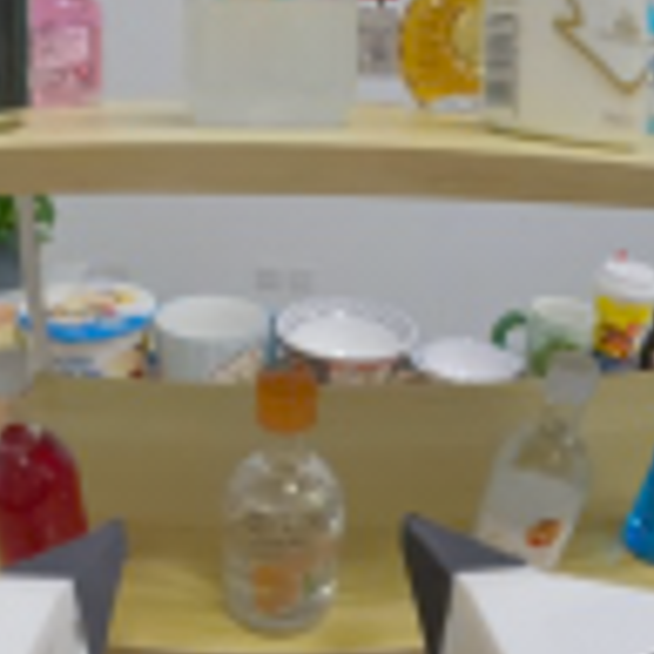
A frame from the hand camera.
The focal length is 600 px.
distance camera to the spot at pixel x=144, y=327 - 576 millimeters
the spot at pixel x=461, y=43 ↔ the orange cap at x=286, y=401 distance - 170 millimeters
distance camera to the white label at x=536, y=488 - 190 millimeters
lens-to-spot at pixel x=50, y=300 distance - 582 millimeters
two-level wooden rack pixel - x=340, y=165
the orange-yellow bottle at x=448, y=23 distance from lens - 226 millimeters
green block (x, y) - Not in this picture
